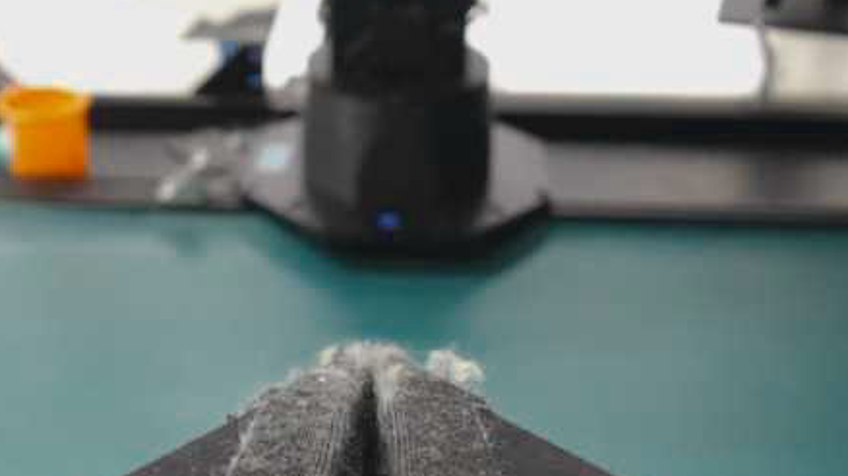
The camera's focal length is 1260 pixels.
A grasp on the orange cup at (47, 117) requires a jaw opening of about 5.4 centimetres.
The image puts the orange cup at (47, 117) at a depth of 88.4 centimetres.
